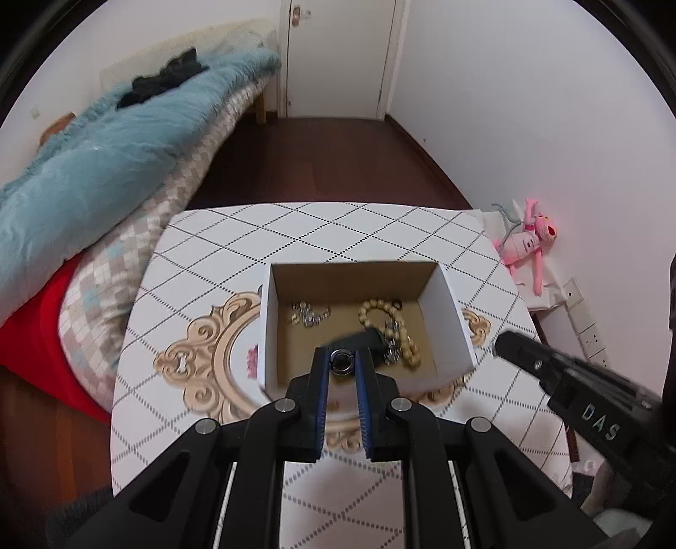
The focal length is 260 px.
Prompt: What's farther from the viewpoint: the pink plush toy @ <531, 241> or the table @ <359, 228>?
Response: pink plush toy

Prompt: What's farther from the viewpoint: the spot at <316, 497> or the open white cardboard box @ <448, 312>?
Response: open white cardboard box @ <448, 312>

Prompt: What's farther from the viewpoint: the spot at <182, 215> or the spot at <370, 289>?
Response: spot at <182, 215>

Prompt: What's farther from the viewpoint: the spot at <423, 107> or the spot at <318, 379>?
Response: spot at <423, 107>

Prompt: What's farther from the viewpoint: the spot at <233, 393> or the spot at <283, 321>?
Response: spot at <283, 321>

